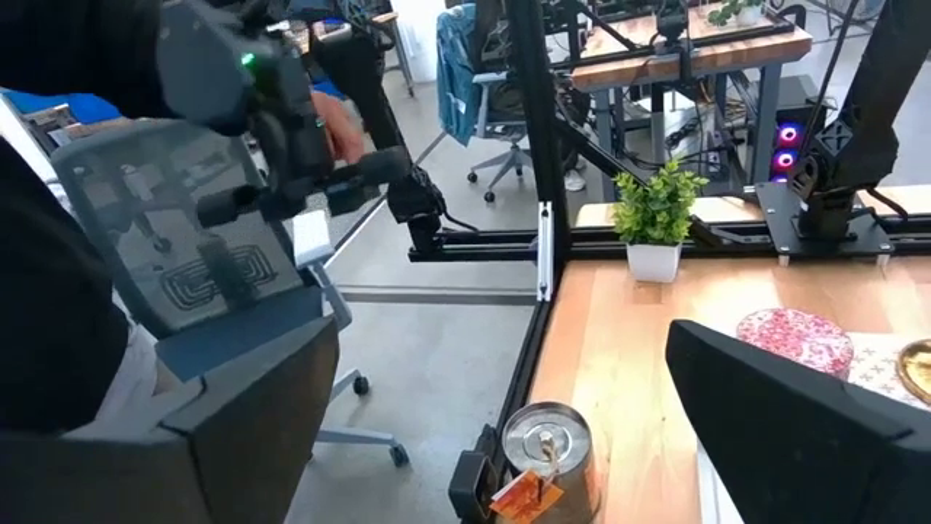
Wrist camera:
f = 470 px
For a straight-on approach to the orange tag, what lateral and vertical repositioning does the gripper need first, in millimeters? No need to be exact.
35 mm right, 252 mm down
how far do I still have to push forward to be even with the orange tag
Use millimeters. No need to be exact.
about 184 mm
